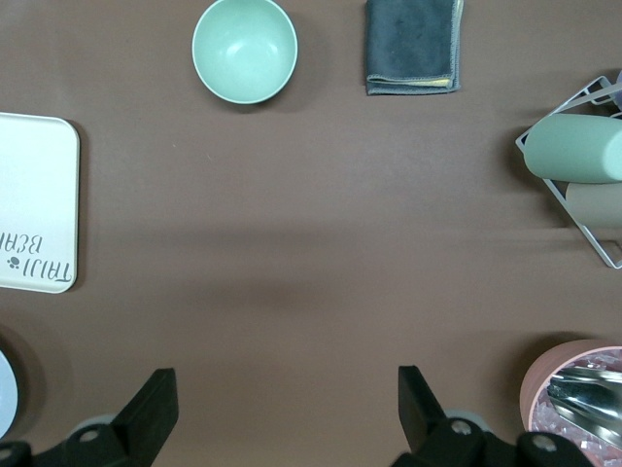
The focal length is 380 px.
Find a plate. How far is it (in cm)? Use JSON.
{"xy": [40, 146], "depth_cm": 56.0}
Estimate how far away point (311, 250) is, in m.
0.549
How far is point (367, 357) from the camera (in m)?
0.561
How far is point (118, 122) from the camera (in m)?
0.551
